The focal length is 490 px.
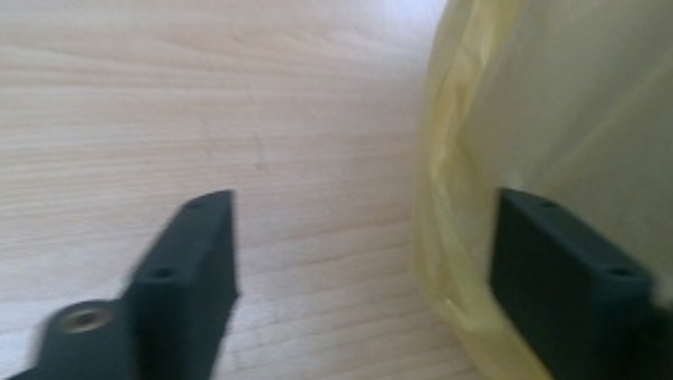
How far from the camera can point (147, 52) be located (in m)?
0.215

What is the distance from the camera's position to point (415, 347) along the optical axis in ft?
0.597

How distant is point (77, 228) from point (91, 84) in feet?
0.215

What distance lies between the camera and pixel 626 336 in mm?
72

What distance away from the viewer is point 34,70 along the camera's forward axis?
19.7 cm

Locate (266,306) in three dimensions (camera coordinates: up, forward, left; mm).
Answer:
(-42, 175, 25)

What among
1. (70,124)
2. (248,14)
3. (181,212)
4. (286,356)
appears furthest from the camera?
(248,14)

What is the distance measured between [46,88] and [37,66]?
12mm

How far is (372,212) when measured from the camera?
204 mm

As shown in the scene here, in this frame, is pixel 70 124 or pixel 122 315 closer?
pixel 122 315

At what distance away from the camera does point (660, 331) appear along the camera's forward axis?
0.226ft

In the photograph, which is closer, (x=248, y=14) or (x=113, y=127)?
(x=113, y=127)

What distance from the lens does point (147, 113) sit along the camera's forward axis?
20.0 cm

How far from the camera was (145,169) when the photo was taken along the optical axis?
0.188 meters

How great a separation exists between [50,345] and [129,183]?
13.4cm

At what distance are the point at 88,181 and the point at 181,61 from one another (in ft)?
0.227

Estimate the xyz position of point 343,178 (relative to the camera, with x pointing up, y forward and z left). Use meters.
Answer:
(0.005, 0.209, -0.003)

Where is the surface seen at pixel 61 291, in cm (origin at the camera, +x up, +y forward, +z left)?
(-3.5, 16.1, 9.4)

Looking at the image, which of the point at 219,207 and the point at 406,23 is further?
the point at 406,23

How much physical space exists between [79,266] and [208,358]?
0.365ft

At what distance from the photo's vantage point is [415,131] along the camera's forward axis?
230 mm

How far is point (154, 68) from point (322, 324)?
0.132 meters

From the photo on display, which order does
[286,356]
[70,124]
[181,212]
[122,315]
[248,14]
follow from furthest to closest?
[248,14], [70,124], [286,356], [181,212], [122,315]
